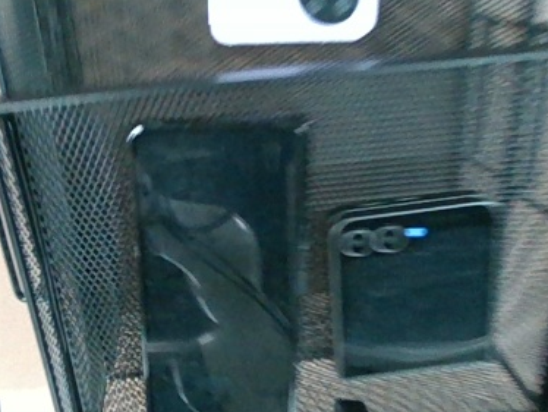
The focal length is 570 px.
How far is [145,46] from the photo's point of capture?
1.077 feet

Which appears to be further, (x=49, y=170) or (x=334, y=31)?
(x=334, y=31)

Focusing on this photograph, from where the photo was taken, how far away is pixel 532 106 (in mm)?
301

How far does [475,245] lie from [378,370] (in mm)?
72

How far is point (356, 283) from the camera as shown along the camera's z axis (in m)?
0.248

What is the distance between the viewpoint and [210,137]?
264mm

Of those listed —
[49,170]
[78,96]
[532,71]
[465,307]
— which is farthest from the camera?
[532,71]

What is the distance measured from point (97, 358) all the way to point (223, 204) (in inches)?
4.80

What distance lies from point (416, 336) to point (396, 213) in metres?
0.061

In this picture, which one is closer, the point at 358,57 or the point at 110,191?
the point at 110,191

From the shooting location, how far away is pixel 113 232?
0.956 ft

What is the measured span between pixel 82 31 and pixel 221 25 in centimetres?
10.7

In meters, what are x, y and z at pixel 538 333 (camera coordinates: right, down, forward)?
(0.133, 0.065, 0.303)

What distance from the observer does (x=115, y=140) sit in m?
0.259

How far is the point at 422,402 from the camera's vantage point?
1.043ft

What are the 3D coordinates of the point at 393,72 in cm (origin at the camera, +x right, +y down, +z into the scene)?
(4.2, -4.8, 20.9)

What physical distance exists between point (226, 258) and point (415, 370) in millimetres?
103

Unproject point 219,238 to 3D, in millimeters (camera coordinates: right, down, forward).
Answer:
(-28, 16, 284)

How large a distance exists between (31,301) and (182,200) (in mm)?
87

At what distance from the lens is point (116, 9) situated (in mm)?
317

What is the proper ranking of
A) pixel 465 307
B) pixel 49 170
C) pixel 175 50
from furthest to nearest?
pixel 175 50, pixel 465 307, pixel 49 170

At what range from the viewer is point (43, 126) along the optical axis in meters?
0.227
